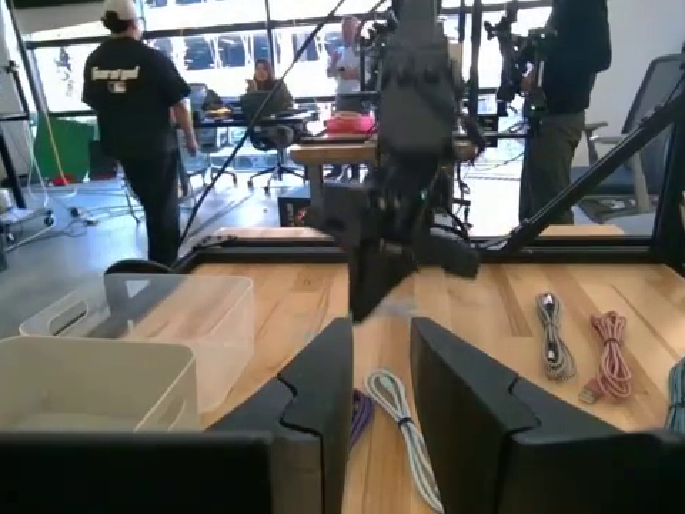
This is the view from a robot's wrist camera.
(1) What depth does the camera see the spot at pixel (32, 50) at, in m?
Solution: It's about 4.120 m away.
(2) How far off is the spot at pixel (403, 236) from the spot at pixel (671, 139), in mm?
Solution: They're about 460 mm apart.
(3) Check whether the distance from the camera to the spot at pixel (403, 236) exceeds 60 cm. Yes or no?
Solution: no
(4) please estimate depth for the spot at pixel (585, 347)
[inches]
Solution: 18.9 in or so.
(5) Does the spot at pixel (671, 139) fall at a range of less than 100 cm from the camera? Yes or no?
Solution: yes
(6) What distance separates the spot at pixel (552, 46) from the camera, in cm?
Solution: I'd estimate 166.0 cm.
